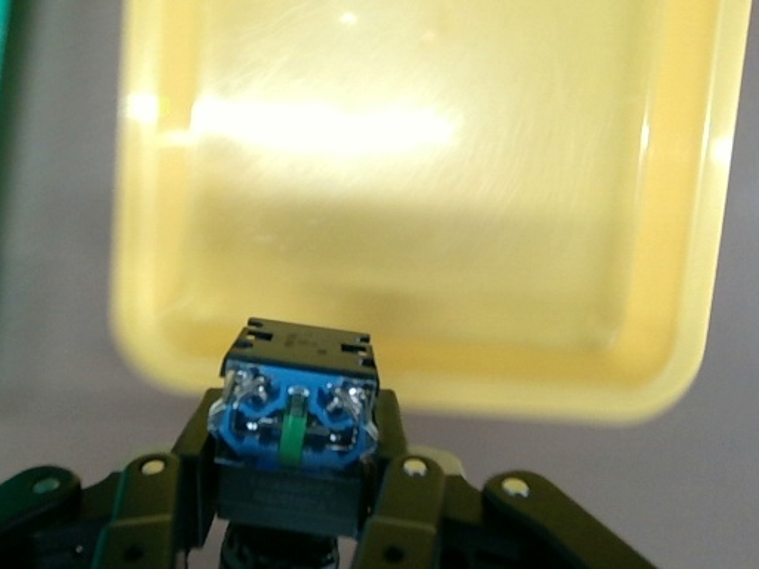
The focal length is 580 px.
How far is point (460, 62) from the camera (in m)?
0.271
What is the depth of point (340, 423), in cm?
12.3
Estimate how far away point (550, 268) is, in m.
0.279
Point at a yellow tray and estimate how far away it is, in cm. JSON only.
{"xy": [430, 88], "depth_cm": 27.2}
